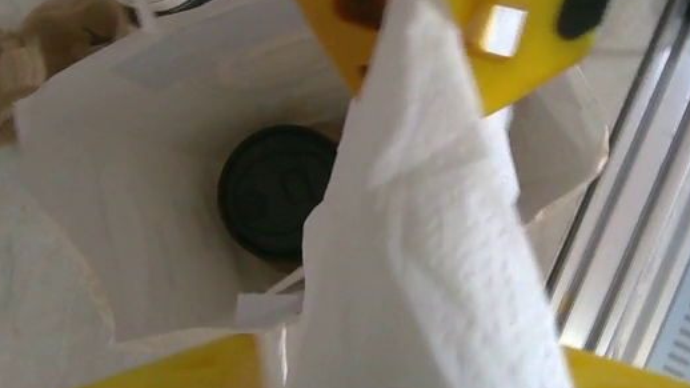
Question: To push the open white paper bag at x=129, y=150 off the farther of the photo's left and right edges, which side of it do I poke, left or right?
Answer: Left

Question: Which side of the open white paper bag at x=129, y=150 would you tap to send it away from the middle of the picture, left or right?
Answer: Right

